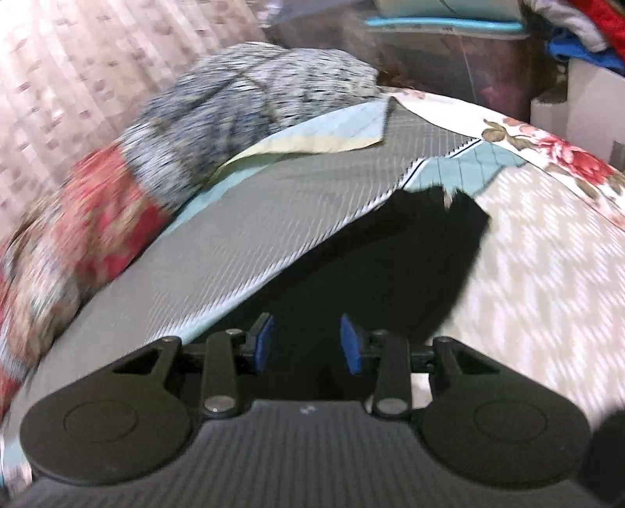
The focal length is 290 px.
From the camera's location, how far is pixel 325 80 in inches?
16.05

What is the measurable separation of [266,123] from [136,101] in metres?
0.766

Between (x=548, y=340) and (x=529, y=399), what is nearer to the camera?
(x=529, y=399)

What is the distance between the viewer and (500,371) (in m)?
0.062

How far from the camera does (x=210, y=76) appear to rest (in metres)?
0.476

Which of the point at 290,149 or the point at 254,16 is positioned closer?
the point at 290,149

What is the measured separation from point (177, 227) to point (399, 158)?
343mm

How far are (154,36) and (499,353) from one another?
1197 mm

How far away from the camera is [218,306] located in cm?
28.6

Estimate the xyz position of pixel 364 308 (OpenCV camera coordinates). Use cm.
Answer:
(4.1, 4.3, 22.1)

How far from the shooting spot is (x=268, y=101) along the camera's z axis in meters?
0.422

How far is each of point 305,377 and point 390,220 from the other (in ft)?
0.519

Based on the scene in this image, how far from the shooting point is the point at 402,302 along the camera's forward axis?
0.210 m

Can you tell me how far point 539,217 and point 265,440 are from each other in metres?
0.257

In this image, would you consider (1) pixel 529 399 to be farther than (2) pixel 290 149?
No

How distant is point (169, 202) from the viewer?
1.450 feet

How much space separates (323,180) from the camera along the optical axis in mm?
344

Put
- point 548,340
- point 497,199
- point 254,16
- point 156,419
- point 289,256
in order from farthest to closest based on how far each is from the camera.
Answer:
point 254,16, point 289,256, point 497,199, point 548,340, point 156,419

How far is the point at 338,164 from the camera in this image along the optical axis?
353 mm

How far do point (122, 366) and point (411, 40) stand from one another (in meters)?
0.539

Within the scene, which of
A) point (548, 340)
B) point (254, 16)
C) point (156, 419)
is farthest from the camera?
point (254, 16)

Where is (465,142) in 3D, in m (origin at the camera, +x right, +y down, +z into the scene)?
(0.181, -0.129, 0.290)

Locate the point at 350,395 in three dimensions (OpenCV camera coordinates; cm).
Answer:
(2.7, 9.7, 18.1)
